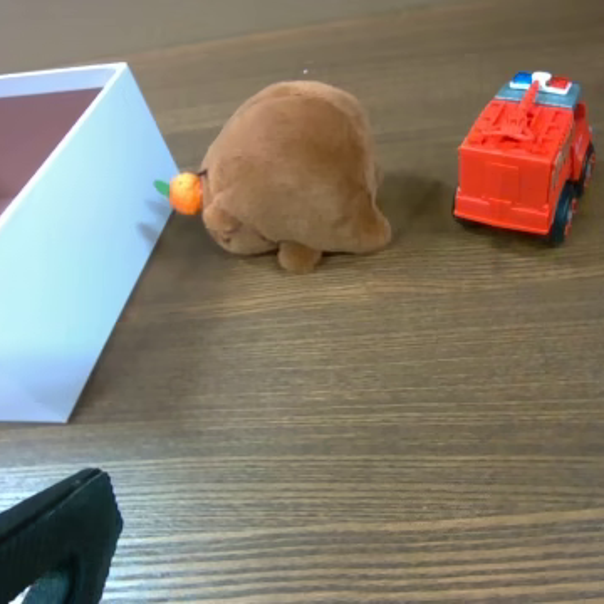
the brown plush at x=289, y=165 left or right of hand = left
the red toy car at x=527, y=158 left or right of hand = right
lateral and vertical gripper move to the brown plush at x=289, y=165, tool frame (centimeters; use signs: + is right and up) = [-4.6, 2.0]
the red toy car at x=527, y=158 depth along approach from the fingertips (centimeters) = 18.5
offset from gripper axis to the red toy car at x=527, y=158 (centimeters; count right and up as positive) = [6.7, 2.6]
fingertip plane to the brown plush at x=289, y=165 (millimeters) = 198
